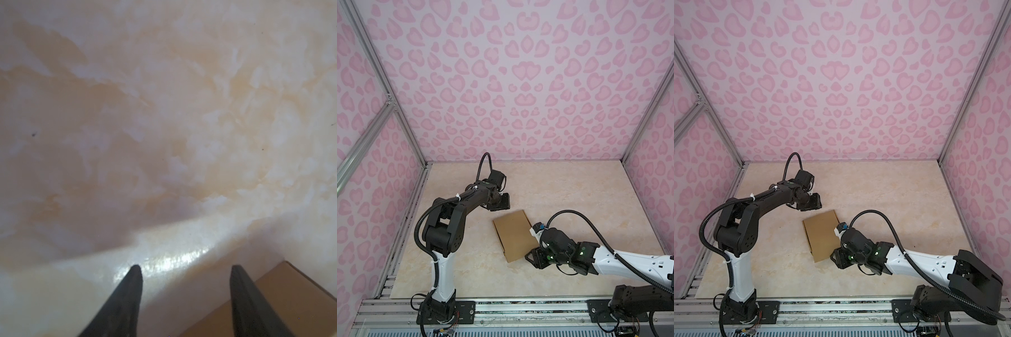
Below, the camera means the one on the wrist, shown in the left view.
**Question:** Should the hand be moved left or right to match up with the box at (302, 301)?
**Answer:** I'm going with right.

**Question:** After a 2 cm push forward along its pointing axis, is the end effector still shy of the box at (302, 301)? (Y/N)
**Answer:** N.

